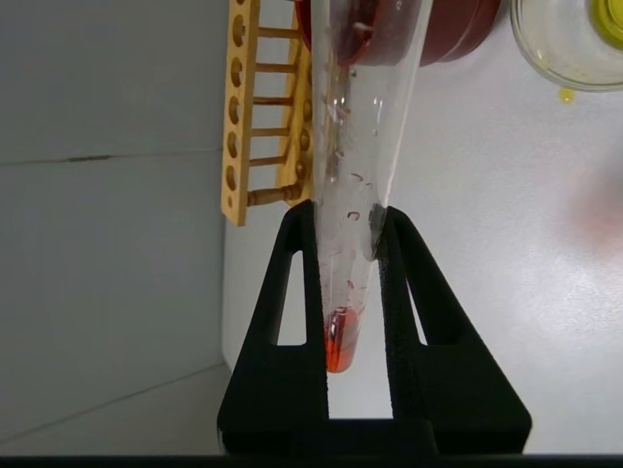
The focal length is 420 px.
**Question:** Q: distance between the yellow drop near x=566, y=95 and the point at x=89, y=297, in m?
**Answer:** About 0.603 m apart.

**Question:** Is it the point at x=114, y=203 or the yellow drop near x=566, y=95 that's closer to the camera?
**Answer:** The yellow drop near x=566, y=95 is closer.

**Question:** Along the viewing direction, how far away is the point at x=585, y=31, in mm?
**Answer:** It's 207 mm away.

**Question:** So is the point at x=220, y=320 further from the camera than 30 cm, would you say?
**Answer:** yes

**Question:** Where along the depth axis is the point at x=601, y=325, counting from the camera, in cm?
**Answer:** It's about 22.0 cm away.

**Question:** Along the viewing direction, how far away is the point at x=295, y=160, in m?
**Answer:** About 0.419 m from the camera.

